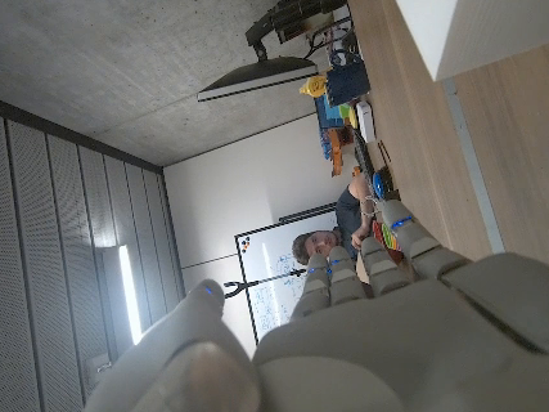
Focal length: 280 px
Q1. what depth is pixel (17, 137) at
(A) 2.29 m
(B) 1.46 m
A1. (B)

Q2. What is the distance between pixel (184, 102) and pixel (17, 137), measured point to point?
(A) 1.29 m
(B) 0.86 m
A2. (B)

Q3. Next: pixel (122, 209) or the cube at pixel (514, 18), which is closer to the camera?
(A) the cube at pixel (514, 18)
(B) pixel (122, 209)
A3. (A)

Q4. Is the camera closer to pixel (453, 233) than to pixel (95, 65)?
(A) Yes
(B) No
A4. (A)

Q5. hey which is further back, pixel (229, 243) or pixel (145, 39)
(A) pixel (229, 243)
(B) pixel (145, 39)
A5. (A)

